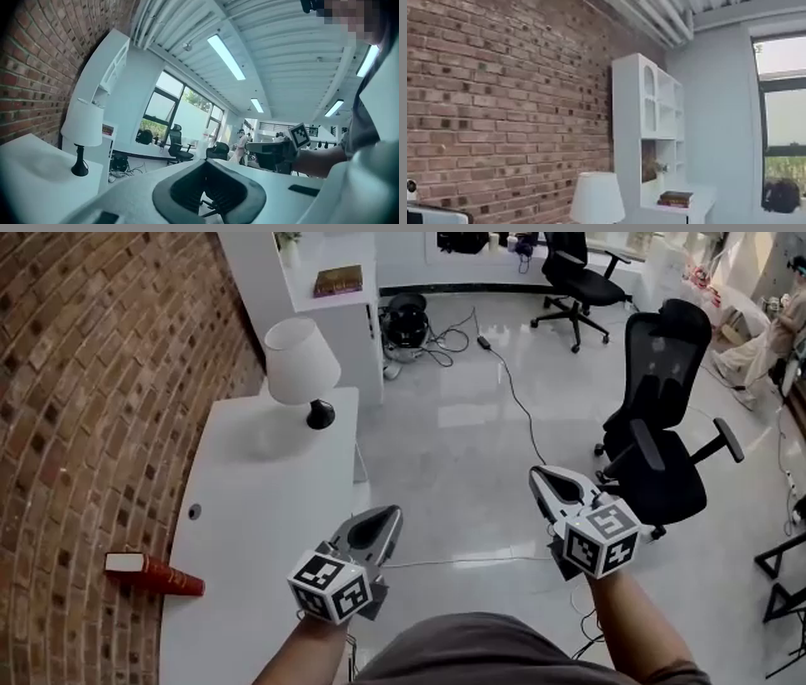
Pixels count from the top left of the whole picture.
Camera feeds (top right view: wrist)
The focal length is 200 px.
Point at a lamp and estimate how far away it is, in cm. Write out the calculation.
Location: (596, 200)
Edges: (573, 203), (622, 203)
Span in the image = 622 − 573 = 49 px
True span ≈ 18.2 cm
Depth = focal length × true span ÷ span in the image = 200 × 18.2 ÷ 49 = 74.3 cm
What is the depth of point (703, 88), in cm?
242.0
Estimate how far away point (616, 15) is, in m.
1.803
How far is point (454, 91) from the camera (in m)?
0.745
